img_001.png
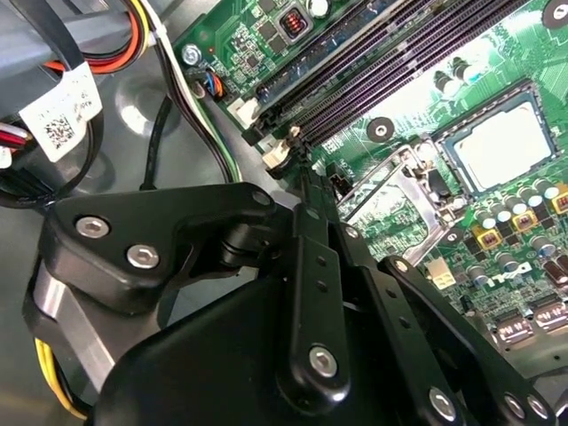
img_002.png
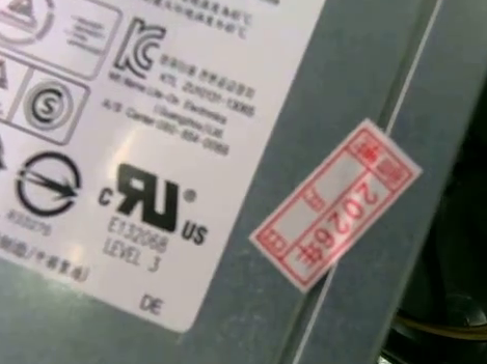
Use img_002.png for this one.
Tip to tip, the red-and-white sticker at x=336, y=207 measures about 1.5 centimeters.
